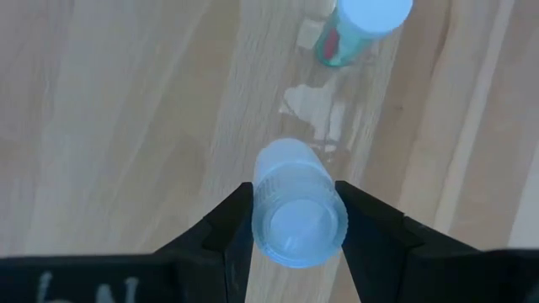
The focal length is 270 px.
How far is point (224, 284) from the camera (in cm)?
6.1
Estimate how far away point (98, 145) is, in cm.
16.3
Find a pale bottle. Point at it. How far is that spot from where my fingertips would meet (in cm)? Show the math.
Where the fingertips would meet: pixel (296, 195), depth ≈ 10.9 cm
Pale bottle: pixel (297, 210), depth ≈ 8.4 cm
Ahead = object depth - fingertip depth = 8.4 - 10.9 = -2.5 cm
Right of the fingertips ≈ -0.2 cm
Down from the fingertips ≈ 0.0 cm
Total distance = √(ahead² + right² + down²) = √((-2.5)² + (-0.2)² + 0.0²) = 2.5 cm
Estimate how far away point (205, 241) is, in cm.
6.2
